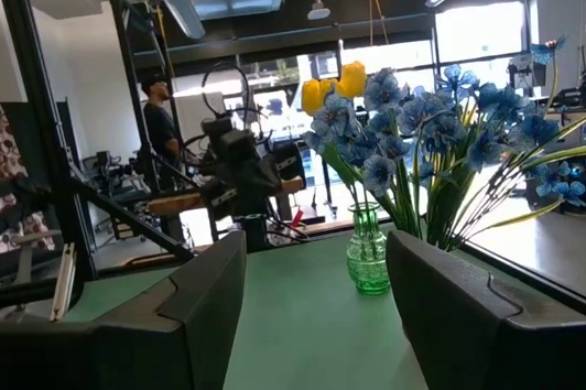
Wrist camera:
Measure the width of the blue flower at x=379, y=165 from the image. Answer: 0.022 metres
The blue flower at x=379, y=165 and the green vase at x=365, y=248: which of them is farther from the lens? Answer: the green vase
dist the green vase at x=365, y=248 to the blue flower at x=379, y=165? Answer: 0.274 metres
